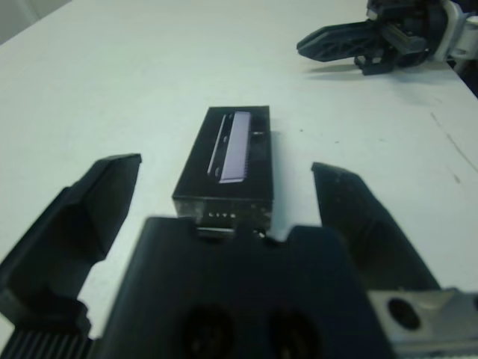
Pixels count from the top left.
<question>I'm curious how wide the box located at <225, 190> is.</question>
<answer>2.1 in.</answer>
